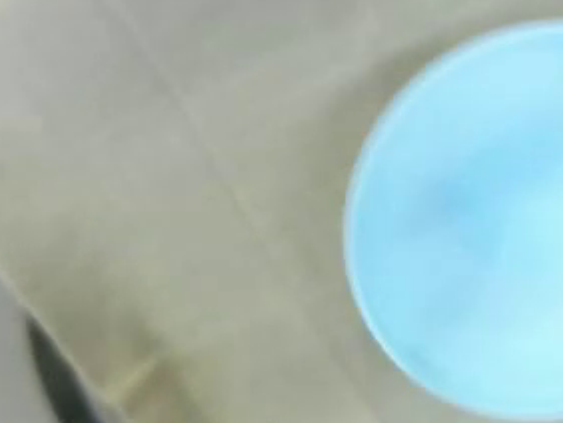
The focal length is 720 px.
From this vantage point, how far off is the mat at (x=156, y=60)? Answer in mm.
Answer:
218 mm
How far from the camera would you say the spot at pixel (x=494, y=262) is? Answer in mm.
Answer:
229 mm
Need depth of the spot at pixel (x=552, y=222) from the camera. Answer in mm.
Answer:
225 mm
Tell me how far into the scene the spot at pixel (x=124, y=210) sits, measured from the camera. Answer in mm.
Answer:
235 mm
